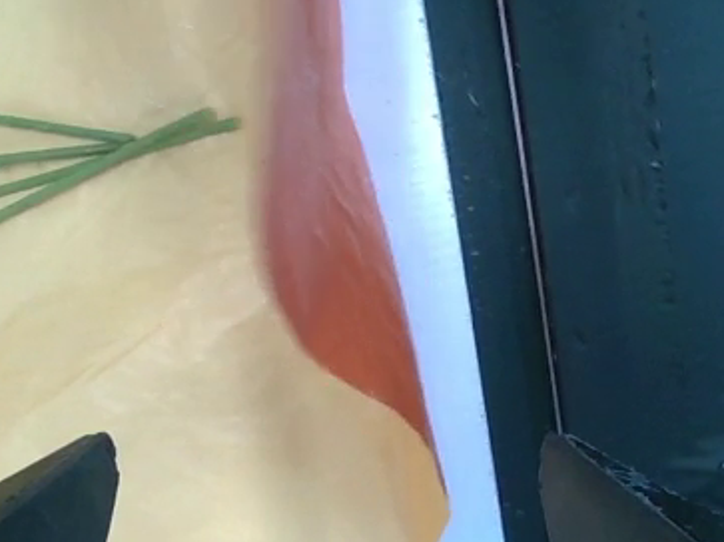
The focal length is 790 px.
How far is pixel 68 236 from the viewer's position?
1.309ft

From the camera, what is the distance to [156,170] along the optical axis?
15.59 inches

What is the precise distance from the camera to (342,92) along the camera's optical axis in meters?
0.391

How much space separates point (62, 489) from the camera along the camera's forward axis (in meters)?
0.115

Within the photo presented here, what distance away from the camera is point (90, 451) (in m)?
0.131

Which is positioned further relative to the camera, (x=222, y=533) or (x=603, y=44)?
(x=222, y=533)

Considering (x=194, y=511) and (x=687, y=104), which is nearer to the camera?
(x=687, y=104)

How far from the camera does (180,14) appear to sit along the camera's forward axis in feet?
1.288

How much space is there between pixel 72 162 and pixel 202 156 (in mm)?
67

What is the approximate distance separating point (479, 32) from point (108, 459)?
30.3 cm

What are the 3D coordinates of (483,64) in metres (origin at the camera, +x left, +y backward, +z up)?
(-0.057, -0.387, 0.097)

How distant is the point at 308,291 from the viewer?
0.397m

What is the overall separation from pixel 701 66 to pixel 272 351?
0.244 meters

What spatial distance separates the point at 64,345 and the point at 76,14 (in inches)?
6.50

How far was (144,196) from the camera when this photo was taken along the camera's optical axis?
0.396 metres

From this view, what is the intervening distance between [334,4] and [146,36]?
0.305 ft

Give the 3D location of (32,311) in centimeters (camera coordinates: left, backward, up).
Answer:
(17.2, -40.2, -2.1)

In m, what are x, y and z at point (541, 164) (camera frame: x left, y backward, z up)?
(-0.086, -0.387, 0.050)

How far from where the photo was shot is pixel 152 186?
0.396m

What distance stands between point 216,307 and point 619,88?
221 millimetres
